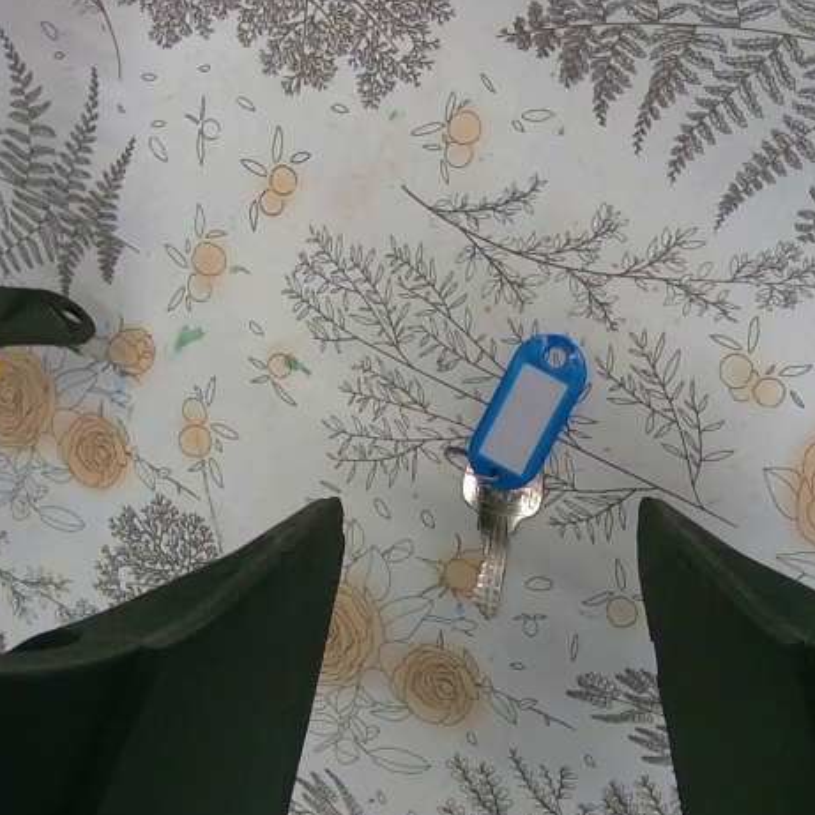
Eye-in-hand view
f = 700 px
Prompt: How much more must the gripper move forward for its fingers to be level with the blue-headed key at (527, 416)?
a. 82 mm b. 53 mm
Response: b. 53 mm

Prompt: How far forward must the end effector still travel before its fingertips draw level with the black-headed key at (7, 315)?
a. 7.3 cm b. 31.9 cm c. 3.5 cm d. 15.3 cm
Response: a. 7.3 cm

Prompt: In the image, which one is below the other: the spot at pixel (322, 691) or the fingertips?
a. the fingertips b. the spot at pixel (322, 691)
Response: b. the spot at pixel (322, 691)

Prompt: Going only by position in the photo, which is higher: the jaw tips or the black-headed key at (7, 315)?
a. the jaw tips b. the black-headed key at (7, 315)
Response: b. the black-headed key at (7, 315)

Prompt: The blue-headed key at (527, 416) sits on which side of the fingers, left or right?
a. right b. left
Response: a. right

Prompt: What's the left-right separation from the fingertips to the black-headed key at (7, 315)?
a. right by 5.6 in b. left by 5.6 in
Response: b. left by 5.6 in

